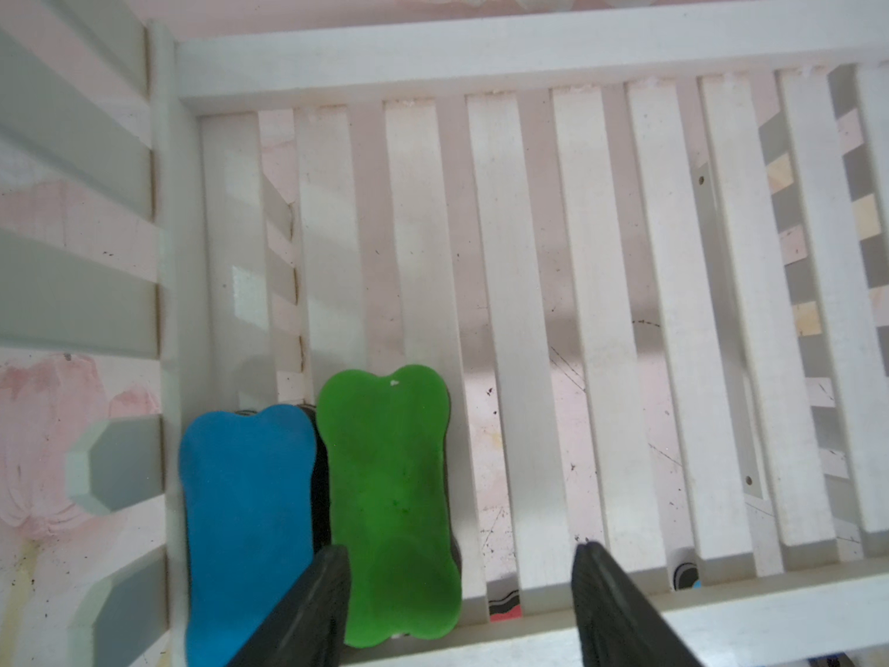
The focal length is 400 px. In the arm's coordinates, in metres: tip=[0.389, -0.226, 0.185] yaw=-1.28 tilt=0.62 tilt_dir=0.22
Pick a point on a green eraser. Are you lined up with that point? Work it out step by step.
Green eraser: pixel (381, 417)
Going straight down, the gripper lands at: (459, 543)
Offset right in the image ≈ -0.023 m
Offset up in the image ≈ 0.033 m
Image right, in the arm's axes = (cos(yaw), sin(yaw)) = (cos(-1.28), sin(-1.28)) = (0.287, -0.958)
Image up, in the arm's axes = (-sin(yaw), cos(yaw)) = (0.958, 0.287)
Move = offset right × image right + offset up × image up = -0.023 × (0.287, -0.958) + 0.033 × (0.958, 0.287) = (0.025, 0.032) m
New position = tip + move = (0.389, -0.226) + (0.025, 0.032) = (0.414, -0.194) m
Distance to move = √(0.025² + 0.032²) = 0.041 m
Lined up (within 0.02 m)? 0.041 ≥ 0.02, so no
